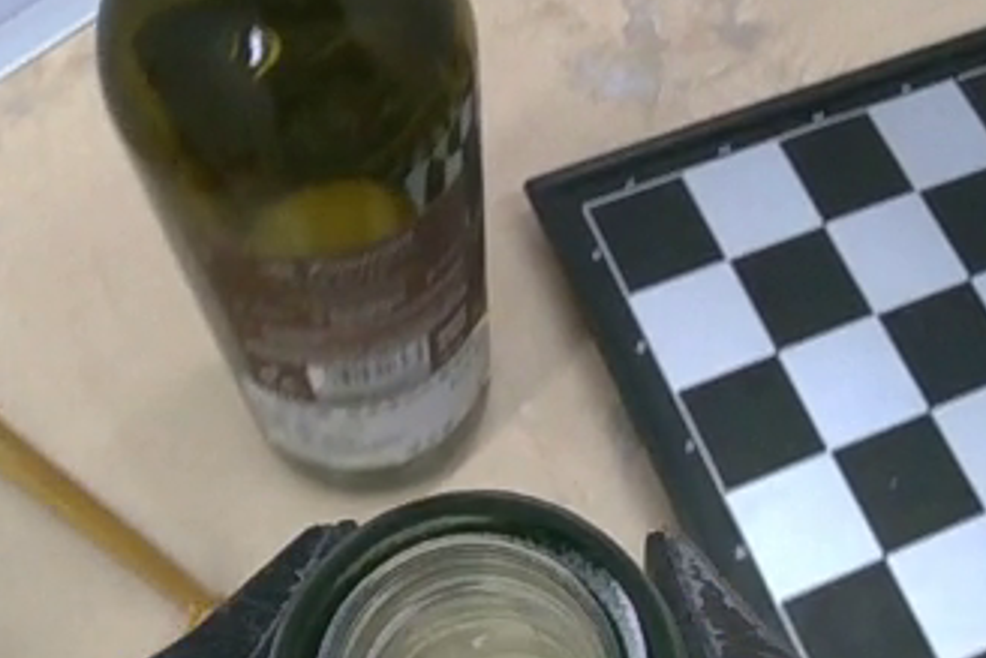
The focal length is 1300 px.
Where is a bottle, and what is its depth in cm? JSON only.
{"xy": [290, 34], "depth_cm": 22.6}
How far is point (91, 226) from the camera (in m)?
0.44
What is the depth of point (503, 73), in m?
0.47
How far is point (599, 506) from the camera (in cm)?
40.5
